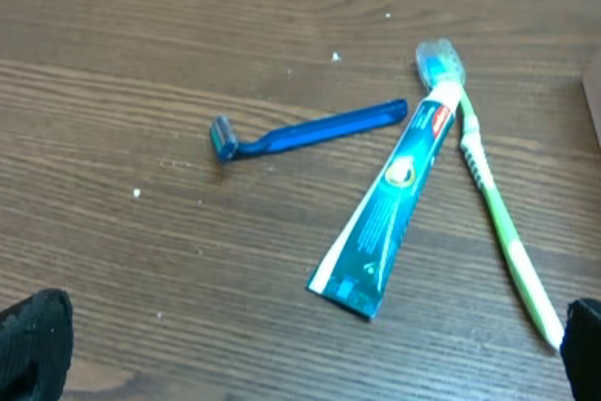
If the blue razor near (336, 127) started tipping sideways toward the green toothbrush near (438, 60), which side of the blue razor near (336, 127), left or right as the camera sees it, would need a brace?
(A) right (B) left
Answer: A
Which is horizontally closer to the image's left edge, the green toothbrush near (438, 60) or the blue razor near (336, 127)?
(A) the green toothbrush (B) the blue razor
Answer: B
